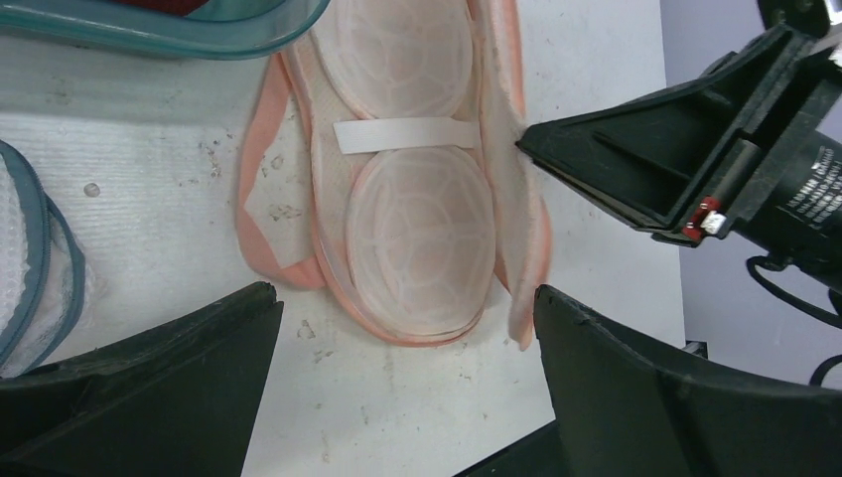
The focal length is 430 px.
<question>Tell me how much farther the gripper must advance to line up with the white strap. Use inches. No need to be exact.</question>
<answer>about 7 inches</answer>
